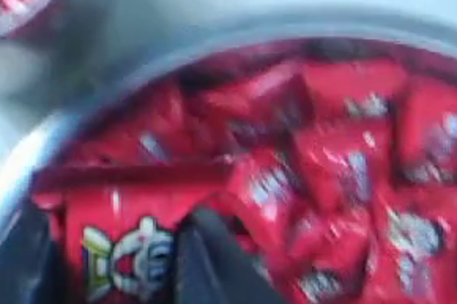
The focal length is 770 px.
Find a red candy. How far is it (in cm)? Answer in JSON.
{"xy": [345, 153], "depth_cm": 23.2}
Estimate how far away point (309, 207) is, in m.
0.238
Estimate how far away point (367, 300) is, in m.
0.226
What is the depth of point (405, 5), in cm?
26.0
